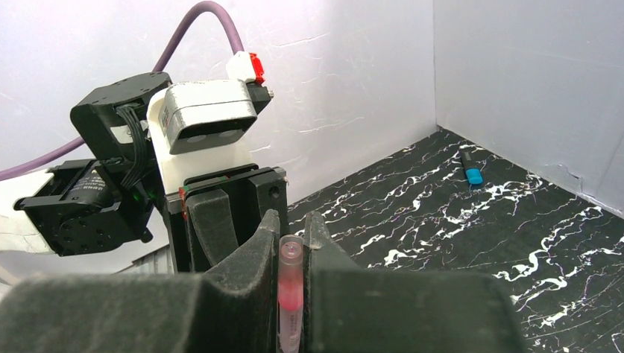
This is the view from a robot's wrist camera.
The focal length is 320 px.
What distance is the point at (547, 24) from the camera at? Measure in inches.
20.6
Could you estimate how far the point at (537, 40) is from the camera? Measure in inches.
21.6
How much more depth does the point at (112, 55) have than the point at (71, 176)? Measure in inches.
9.6
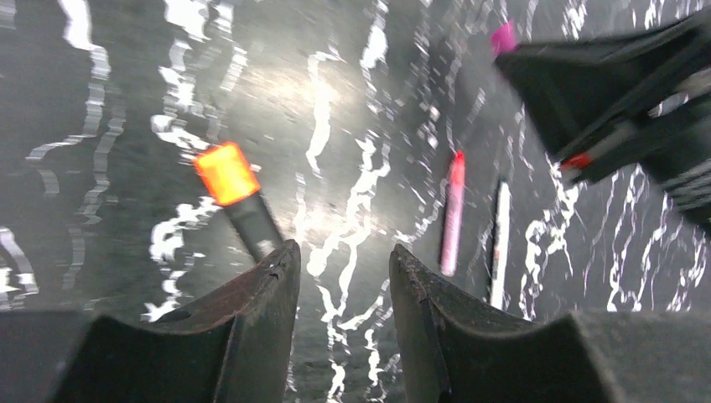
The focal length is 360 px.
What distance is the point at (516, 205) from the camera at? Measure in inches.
13.2
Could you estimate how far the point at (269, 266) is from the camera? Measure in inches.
4.4
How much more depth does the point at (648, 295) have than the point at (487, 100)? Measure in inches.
5.8
